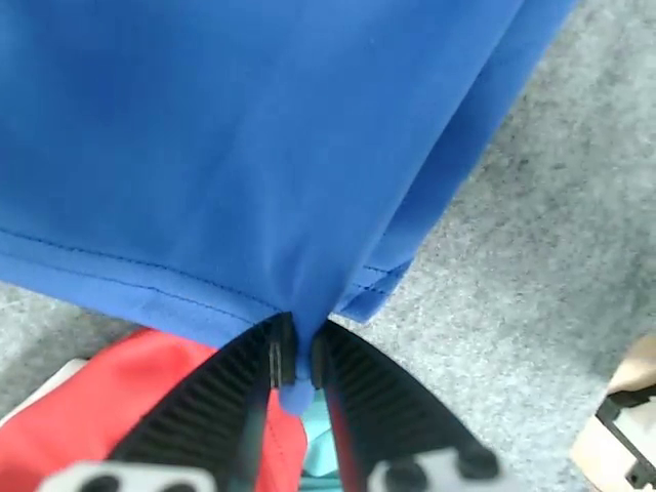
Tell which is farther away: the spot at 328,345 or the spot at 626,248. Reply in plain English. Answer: The spot at 626,248, it's more distant.
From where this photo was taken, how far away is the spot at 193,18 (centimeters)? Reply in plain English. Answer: 11.7 centimetres, roughly.
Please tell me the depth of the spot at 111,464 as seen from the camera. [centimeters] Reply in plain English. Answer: Its depth is about 7.5 centimetres.
